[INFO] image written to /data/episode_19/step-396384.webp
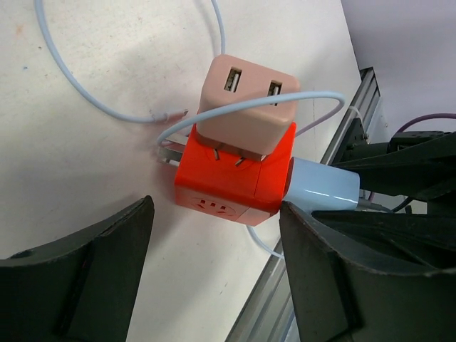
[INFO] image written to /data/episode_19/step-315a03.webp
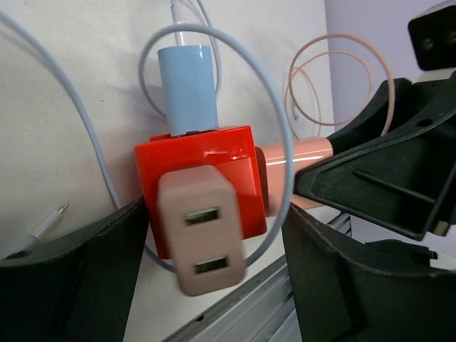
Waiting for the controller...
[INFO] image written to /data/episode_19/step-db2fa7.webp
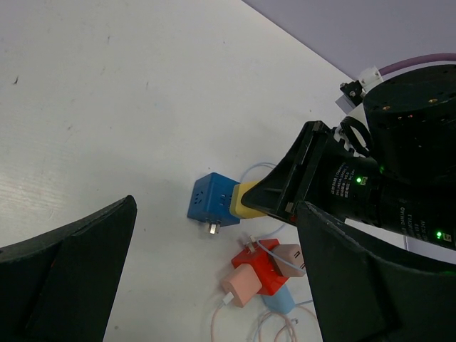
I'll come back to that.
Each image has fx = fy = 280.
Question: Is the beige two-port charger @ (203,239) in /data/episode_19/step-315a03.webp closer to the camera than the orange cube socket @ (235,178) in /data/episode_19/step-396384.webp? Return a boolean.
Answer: true

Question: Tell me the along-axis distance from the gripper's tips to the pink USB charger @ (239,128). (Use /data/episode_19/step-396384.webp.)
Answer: 1.7 centimeters

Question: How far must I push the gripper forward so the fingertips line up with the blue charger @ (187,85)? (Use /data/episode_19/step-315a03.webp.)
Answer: 3.4 centimeters

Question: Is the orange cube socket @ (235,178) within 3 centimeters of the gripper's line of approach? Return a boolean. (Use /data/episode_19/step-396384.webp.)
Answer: true

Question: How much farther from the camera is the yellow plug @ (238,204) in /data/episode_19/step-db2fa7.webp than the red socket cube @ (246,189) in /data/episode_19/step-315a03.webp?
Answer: 21.0 centimeters

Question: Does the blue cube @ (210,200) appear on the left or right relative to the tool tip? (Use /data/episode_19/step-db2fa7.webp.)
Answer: left

